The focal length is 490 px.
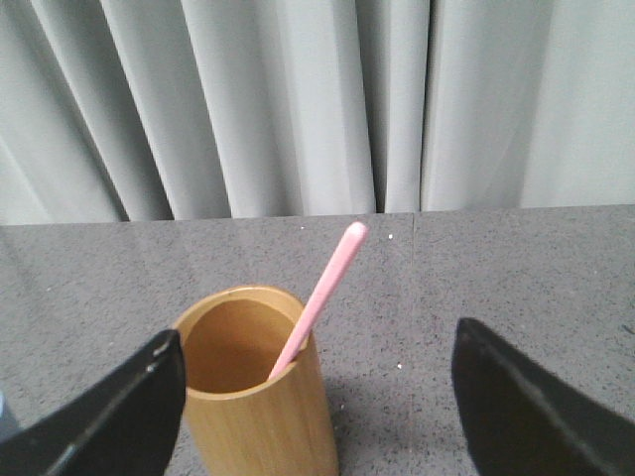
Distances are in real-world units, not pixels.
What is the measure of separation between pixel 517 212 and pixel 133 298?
0.43 m

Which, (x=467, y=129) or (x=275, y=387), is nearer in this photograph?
(x=275, y=387)

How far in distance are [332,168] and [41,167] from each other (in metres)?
0.37

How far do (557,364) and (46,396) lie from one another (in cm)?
41.3

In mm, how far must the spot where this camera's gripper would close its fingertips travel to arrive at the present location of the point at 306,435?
159

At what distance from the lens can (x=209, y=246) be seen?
579 mm

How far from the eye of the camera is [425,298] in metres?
0.45

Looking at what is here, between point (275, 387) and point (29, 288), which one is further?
point (29, 288)

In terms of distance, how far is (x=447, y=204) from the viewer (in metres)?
0.57

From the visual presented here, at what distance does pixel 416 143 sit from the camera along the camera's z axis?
0.54 m

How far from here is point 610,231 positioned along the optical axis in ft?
1.62

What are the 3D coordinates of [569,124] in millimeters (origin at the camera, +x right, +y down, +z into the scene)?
(273, -109, 528)

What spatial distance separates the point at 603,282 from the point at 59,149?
619 millimetres

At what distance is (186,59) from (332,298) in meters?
0.32

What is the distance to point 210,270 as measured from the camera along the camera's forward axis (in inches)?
21.17

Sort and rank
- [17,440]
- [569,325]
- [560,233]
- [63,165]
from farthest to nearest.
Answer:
[63,165] → [560,233] → [569,325] → [17,440]

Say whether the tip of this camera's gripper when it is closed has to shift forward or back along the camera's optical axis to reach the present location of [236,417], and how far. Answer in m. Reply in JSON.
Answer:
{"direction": "forward", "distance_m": 0.113}

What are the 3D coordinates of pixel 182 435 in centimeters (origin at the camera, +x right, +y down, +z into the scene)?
(-9.7, 15.4, 36.3)

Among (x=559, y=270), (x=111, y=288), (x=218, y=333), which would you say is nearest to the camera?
(x=218, y=333)

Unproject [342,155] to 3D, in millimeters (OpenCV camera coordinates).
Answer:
(33, -81, 556)

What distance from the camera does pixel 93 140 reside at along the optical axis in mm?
636

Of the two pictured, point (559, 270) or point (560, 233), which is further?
point (560, 233)

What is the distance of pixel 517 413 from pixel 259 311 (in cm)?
21.9

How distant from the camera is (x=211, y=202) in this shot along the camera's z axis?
2.183ft

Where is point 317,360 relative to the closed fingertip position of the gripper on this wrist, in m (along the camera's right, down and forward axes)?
(-0.002, 0.039, 0.142)

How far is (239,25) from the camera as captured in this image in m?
0.52

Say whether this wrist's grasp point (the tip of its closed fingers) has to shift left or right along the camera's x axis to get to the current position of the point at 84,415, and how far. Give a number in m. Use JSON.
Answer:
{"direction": "left", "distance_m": 0.039}
